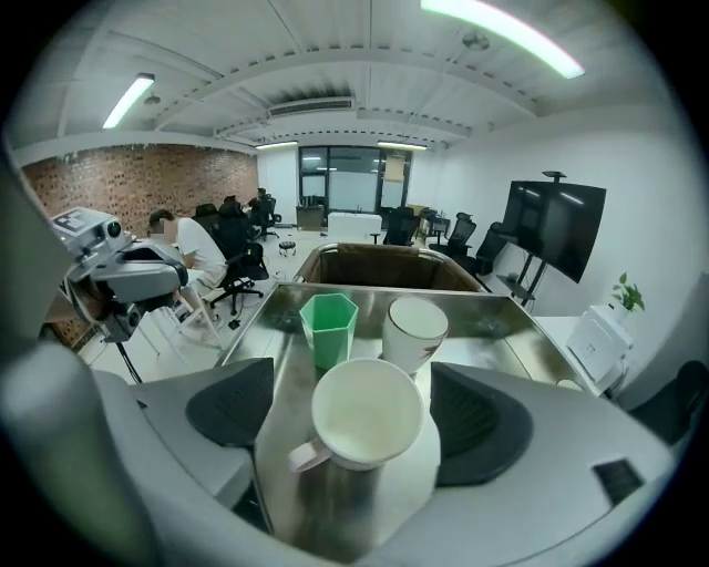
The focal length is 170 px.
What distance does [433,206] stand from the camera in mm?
4385

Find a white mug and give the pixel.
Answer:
(365,416)

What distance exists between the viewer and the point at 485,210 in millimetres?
2280

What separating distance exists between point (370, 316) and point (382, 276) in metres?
0.316

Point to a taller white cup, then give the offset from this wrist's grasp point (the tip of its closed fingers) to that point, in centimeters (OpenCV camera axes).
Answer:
(417, 329), offset (8.1, 0.0, 6.4)

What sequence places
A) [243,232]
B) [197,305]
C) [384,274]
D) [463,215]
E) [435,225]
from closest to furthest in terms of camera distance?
[384,274], [197,305], [243,232], [463,215], [435,225]

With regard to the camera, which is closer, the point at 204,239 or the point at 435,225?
the point at 204,239

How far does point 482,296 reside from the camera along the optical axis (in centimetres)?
24.9

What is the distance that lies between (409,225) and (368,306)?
2.451 m

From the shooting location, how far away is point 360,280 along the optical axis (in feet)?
1.921

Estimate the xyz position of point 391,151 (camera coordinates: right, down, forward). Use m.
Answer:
(1.249, -3.778, 4.071)

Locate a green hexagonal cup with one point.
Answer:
[329,325]

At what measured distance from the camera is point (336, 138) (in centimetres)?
393.2

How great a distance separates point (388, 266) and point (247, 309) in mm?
1797

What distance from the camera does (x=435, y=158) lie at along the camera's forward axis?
3775 mm

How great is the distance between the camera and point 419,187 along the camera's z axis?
13.996 ft

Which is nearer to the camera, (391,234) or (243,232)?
(243,232)

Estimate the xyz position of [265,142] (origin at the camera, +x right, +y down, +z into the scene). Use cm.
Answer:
(-249.0, -414.9, 383.5)

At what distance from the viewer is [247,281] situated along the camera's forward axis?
1976 mm

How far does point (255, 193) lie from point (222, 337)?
5.022 meters
